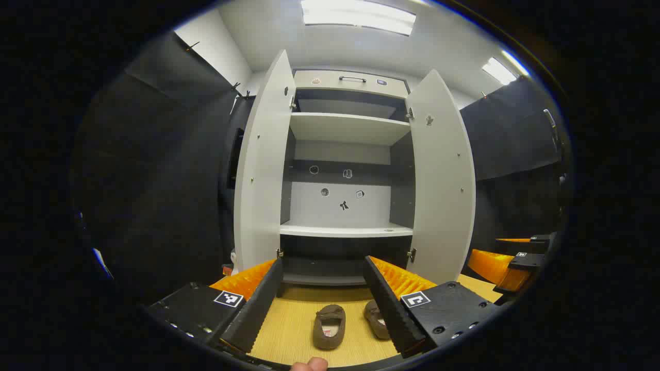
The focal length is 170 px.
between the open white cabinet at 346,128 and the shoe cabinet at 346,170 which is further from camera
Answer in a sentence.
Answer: From the camera's viewpoint, the farther of the open white cabinet at 346,128 and the shoe cabinet at 346,170 is the shoe cabinet.
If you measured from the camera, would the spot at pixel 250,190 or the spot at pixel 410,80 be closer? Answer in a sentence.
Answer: When the spot at pixel 250,190 and the spot at pixel 410,80 are compared by distance to the camera, the closer is the spot at pixel 250,190.
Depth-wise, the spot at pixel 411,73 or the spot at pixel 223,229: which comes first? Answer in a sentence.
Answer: Of the spot at pixel 411,73 and the spot at pixel 223,229, nearest the camera position is the spot at pixel 223,229.
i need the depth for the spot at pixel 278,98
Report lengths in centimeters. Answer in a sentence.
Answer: The spot at pixel 278,98 has a depth from the camera of 38.4 centimetres.
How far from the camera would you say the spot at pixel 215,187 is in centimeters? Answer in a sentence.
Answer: Judging by eye, the spot at pixel 215,187 is 79.1 centimetres from the camera.
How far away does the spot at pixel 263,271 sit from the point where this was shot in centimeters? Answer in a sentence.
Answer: From where the picture was taken, the spot at pixel 263,271 is about 11.3 centimetres away.
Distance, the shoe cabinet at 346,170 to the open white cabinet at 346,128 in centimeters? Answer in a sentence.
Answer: Measured point to point, the shoe cabinet at 346,170 and the open white cabinet at 346,128 are 21.8 centimetres apart.
